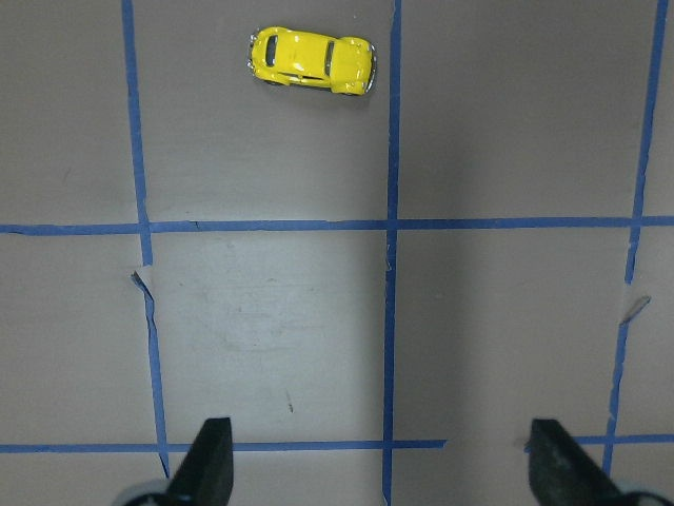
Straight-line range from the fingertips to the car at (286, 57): 35.1 cm.
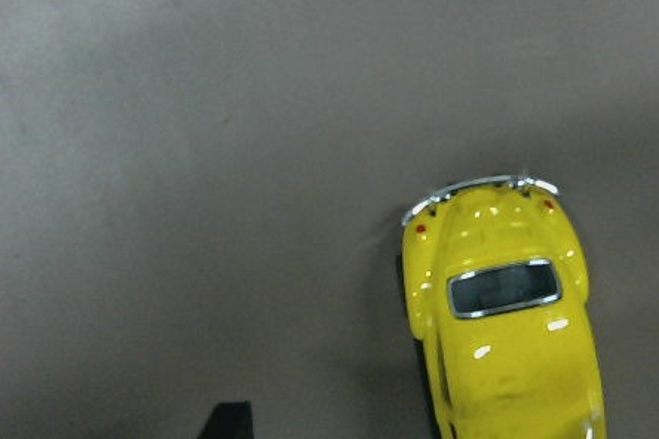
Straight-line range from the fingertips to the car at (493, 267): 3.7 cm.
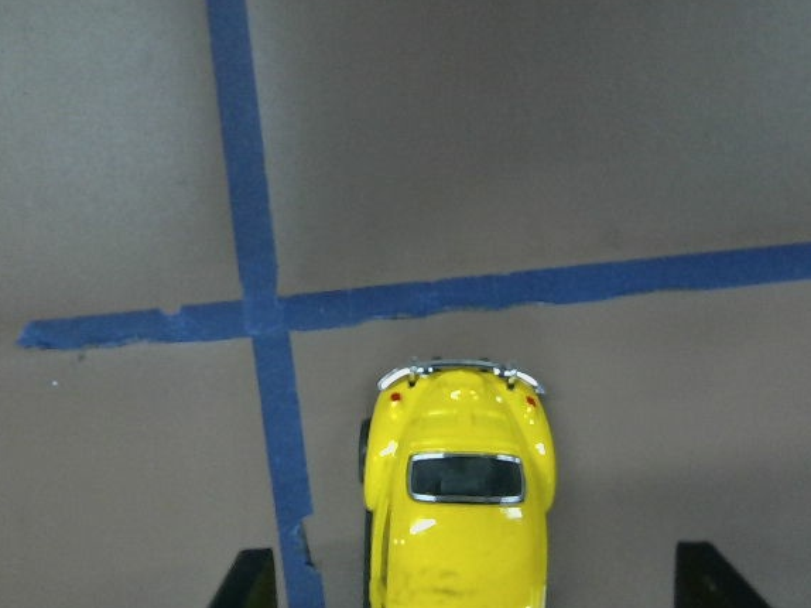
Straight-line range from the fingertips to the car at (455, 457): 3.3 cm.
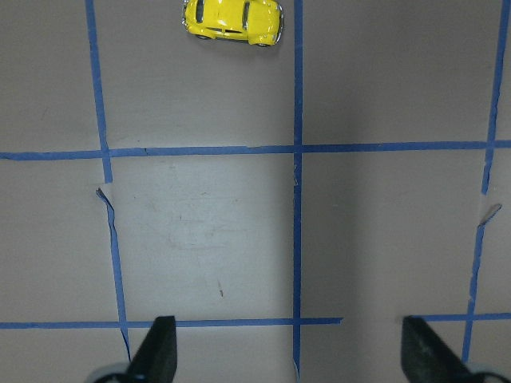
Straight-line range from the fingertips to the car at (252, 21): 35.4 cm.
